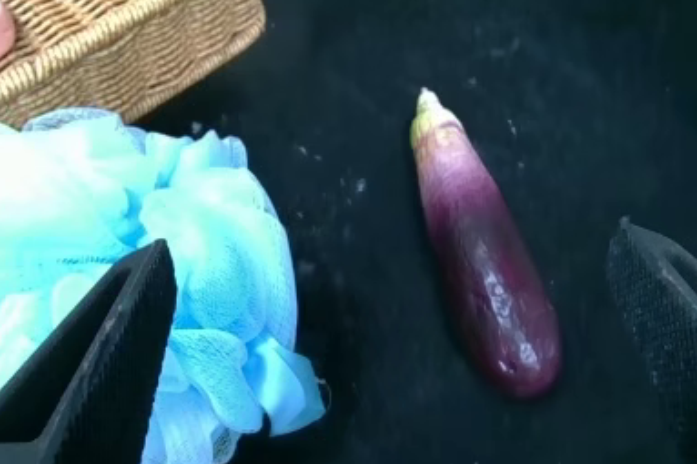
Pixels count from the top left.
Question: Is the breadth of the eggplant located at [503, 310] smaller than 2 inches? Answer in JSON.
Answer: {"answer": true}

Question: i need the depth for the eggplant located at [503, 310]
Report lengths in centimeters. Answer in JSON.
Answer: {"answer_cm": 25.7}

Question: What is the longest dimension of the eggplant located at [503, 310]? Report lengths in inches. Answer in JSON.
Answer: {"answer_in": 6.0}

